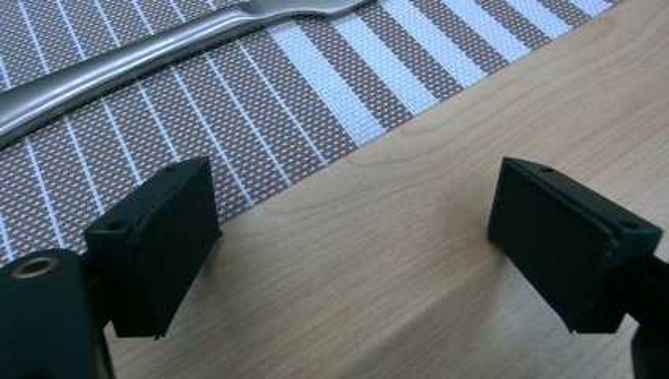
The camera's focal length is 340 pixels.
Prompt: Estimate how far from the lens point (x=183, y=212) is. Use a full sentence.
Response: Looking through the camera, point (x=183, y=212) is about 74 millimetres away.

Prompt: What's the camera's distance to point (x=284, y=93)? Use a full sentence.
Response: Measured from the camera, point (x=284, y=93) is 118 millimetres away.

Prompt: is point (x=33, y=73) closer than 200 millimetres to the camera
Response: yes

